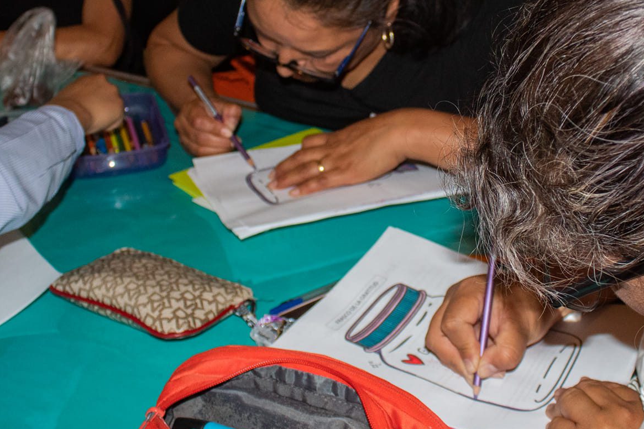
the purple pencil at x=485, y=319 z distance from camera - 0.73 m
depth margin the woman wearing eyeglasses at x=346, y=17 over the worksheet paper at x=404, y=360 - 0.25 m
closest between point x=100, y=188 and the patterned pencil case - The patterned pencil case
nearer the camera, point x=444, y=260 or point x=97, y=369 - Point x=97, y=369
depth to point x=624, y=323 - 0.81 m
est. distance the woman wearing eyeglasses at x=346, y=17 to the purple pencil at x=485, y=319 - 0.40 m
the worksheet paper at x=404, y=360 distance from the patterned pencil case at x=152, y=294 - 0.22 m
